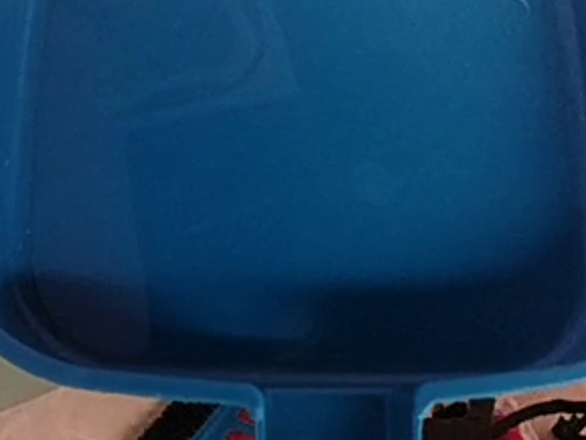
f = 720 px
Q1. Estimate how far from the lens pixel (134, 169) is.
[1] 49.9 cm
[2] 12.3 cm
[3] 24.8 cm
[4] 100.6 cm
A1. 2

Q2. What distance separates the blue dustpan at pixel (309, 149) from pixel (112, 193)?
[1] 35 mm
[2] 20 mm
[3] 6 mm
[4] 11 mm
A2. 1

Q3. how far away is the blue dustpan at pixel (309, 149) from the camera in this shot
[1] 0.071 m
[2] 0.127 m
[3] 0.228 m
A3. 2

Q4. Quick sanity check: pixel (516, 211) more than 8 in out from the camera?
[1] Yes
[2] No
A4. 2

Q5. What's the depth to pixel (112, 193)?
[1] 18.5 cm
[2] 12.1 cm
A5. 2

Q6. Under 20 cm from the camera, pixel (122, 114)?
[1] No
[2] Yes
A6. 2

